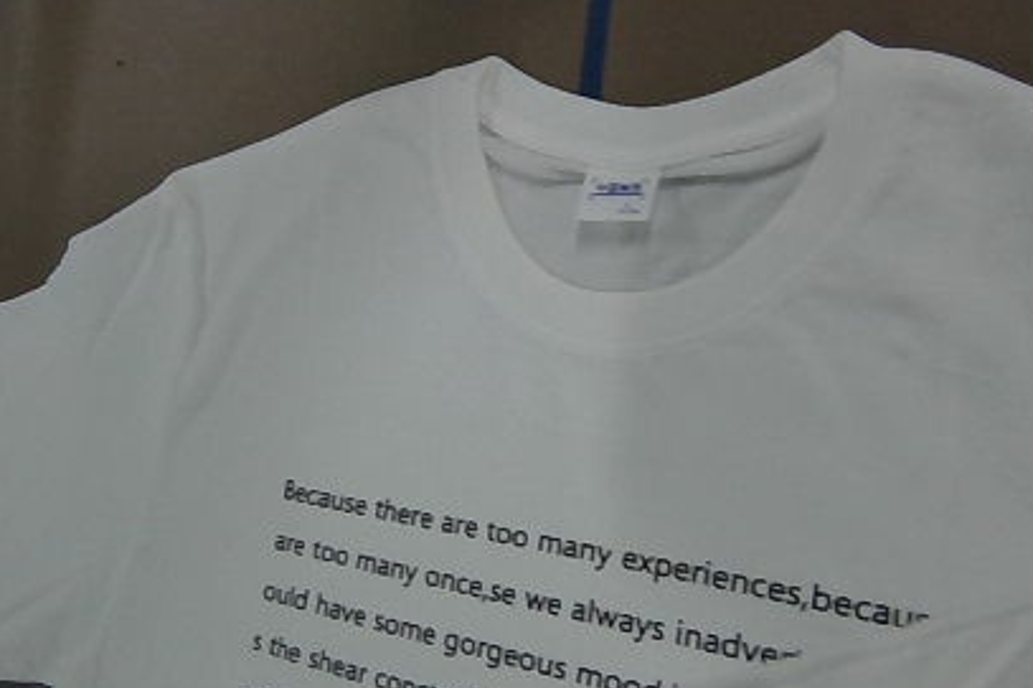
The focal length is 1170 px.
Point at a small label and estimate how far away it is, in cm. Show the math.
Pixel: (612, 196)
Opposite edges: (583, 195), (654, 198)
Span in the image = sqrt((654 - 583)^2 + (198 - 195)^2) = 71 px
True span ≈ 2.9 cm
Distance from the camera = focal length * true span / span in the image = 1170 * 2.9 / 71 = 47.8 cm
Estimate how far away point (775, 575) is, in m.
0.412
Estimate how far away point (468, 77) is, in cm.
51.3
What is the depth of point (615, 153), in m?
0.471
